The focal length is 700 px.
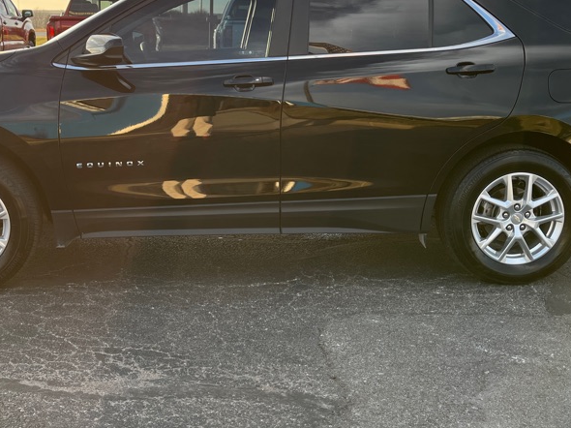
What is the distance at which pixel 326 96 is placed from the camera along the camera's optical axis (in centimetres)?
377

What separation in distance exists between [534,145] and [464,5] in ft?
2.98

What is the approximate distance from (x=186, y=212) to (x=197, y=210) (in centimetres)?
6

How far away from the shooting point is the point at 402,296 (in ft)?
13.2

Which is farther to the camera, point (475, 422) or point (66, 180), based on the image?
point (66, 180)

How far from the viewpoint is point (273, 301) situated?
3860mm

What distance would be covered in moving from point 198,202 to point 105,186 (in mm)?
512

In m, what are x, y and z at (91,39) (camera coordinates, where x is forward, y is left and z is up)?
(3.58, 1.02, 0.92)

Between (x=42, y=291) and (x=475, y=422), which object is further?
(x=42, y=291)

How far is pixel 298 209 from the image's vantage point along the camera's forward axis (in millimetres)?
3910

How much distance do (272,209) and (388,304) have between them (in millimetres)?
803

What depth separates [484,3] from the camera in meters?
3.98

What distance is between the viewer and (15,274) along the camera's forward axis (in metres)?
4.03

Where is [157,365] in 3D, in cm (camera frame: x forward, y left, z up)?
(313, 57, -66)

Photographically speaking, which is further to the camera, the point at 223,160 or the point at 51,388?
the point at 223,160

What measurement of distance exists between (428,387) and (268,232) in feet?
4.23

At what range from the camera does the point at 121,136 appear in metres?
3.67

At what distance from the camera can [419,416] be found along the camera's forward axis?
283cm

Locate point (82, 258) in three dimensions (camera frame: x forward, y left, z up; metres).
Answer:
(4.47, 1.31, -0.28)

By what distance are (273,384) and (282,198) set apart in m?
1.18

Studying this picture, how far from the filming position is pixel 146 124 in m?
3.67
